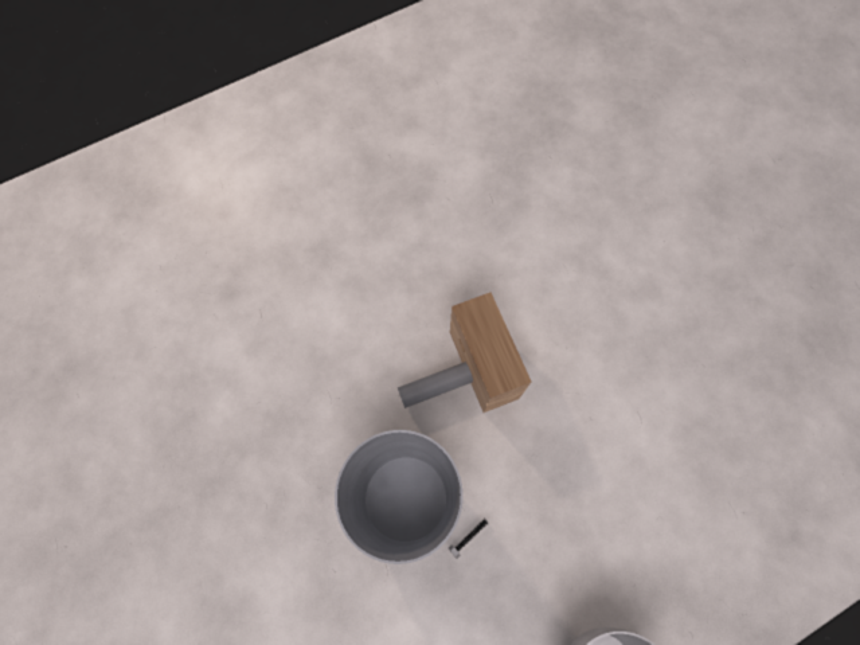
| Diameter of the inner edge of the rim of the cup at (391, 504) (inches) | 3.2 inches |
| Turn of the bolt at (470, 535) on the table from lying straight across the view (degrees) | 41° |
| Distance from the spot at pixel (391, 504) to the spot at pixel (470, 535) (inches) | 2.7 inches |
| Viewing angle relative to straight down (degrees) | 19° |
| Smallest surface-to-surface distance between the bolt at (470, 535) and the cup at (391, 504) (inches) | 0.6 inches |
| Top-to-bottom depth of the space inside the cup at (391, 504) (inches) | 3.8 inches |
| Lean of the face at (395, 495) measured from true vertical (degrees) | 90° |
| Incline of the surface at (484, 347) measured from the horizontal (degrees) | 0° |
